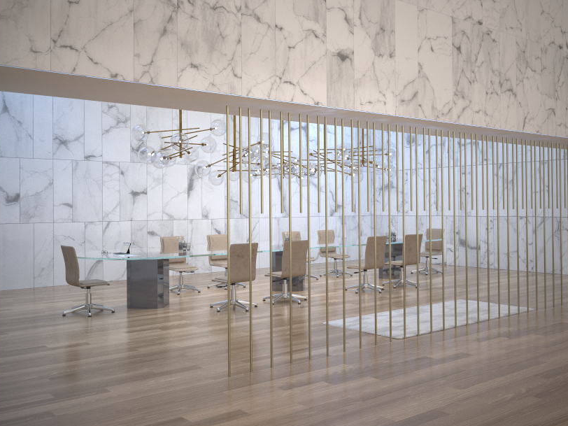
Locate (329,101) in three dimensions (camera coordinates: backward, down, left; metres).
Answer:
(-6.02, -1.09, -0.45)

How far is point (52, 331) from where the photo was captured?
306 inches

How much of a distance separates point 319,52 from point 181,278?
252 inches

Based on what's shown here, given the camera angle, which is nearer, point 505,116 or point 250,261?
point 250,261

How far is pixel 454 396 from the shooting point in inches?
195

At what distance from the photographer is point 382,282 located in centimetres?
1189

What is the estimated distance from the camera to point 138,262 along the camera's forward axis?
31.0ft

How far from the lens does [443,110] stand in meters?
7.13

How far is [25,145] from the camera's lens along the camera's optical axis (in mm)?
11947

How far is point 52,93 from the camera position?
5222 millimetres

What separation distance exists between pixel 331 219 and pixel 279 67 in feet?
37.5

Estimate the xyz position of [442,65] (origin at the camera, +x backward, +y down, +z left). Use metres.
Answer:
(-7.12, -1.71, -1.83)

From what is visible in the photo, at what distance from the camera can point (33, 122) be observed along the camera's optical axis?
1204 centimetres

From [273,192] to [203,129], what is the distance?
8.23 ft

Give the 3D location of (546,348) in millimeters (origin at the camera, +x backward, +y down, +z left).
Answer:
(-6604, 1439, -2801)

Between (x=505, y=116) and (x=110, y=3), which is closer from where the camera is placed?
(x=110, y=3)

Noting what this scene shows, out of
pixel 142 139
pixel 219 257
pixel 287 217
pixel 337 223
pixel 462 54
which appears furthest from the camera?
pixel 337 223

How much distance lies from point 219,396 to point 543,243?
425 inches

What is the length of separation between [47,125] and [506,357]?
379 inches

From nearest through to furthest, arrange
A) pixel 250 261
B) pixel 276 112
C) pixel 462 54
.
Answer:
pixel 250 261, pixel 276 112, pixel 462 54

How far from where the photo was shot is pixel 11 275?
38.8ft

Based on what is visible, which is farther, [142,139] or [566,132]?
[142,139]

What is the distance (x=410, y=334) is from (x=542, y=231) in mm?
7847
